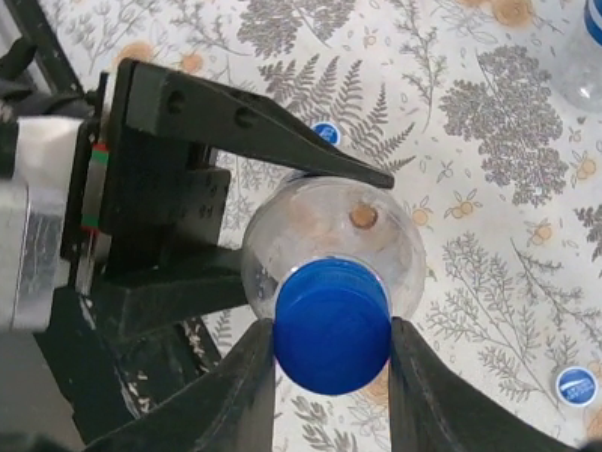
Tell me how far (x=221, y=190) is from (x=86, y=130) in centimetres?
9.0

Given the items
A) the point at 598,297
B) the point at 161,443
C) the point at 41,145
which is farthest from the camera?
the point at 598,297

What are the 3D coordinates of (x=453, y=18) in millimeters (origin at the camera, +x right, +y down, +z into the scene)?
(125, -169, 484)

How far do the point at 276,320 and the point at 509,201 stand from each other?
354mm

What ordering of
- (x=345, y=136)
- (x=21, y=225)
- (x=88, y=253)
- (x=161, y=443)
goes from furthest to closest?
(x=345, y=136) → (x=88, y=253) → (x=21, y=225) → (x=161, y=443)

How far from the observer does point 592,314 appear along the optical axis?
0.42 m

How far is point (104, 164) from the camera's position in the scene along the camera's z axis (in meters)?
0.21

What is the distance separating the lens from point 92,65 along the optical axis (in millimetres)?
568

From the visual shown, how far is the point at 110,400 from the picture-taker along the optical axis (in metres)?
0.51

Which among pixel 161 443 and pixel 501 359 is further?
pixel 501 359

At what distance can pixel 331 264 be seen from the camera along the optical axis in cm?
14.6

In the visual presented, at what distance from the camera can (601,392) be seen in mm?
405

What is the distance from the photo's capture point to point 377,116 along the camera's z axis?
1.596ft

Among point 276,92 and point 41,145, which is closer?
point 41,145

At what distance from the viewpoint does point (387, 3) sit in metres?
0.50

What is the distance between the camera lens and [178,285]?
0.751ft

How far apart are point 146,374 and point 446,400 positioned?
1.489 feet

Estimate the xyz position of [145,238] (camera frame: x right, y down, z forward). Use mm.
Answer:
(-61, 5, 239)

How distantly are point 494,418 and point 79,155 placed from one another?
0.558 feet

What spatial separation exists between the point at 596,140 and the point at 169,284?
1.171ft

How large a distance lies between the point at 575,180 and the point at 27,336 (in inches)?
18.97

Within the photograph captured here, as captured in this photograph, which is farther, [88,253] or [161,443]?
[88,253]

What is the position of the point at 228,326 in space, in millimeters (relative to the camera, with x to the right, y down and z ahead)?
(-60, 83, 489)
